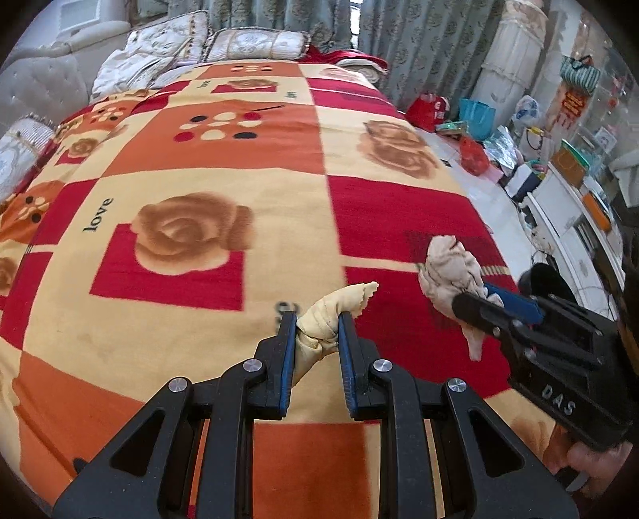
The depth at the spot at (x=190, y=201) is 0.233 metres.
The depth at the spot at (x=166, y=163) is 0.268 metres.
The depth at the spot at (x=153, y=262) is 0.187 metres.
The depth at the spot at (x=130, y=322) is 0.153 metres.
The depth at the spot at (x=459, y=376) is 0.166 metres.
The depth at the spot at (x=421, y=108) is 1.639 metres.
The vector from the spot at (x=396, y=158) to the spot at (x=421, y=108) has a length of 1.873 metres.
